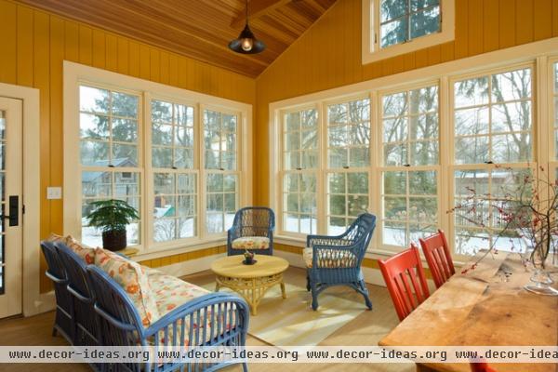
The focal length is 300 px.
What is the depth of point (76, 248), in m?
2.085
